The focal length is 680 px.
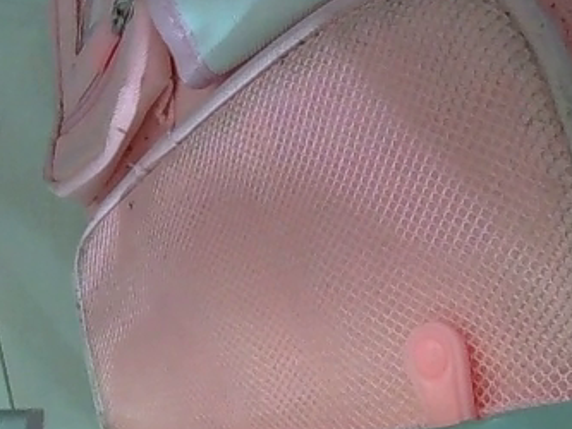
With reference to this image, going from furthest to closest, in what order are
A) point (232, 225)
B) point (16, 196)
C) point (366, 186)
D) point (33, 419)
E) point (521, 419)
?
point (16, 196), point (33, 419), point (232, 225), point (366, 186), point (521, 419)

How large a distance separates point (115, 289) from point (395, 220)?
0.137 m

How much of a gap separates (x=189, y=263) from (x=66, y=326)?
40.4cm

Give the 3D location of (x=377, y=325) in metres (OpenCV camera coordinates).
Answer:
(0.019, 0.023, 0.139)

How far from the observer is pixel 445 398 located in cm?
12.4

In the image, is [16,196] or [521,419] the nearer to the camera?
[521,419]

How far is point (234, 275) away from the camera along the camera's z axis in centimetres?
18.0

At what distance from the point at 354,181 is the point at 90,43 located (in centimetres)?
16.7

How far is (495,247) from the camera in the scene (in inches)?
4.55

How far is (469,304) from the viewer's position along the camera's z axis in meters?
0.120

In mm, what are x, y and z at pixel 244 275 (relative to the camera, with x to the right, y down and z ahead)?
(-10, 16, 176)

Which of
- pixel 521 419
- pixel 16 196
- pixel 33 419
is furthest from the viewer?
pixel 16 196

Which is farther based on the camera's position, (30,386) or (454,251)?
(30,386)

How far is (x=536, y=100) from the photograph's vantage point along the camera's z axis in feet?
0.359

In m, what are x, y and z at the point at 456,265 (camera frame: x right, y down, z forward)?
(0.032, 0.009, 0.123)

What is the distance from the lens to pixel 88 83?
10.53 inches

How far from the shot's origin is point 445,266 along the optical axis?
12.5cm

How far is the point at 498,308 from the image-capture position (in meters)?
0.115

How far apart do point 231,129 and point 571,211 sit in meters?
0.099

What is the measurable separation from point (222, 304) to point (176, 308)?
2.7cm

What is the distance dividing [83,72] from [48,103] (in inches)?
11.54

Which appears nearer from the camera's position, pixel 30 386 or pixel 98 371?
pixel 98 371

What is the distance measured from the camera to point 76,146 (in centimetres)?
27.1
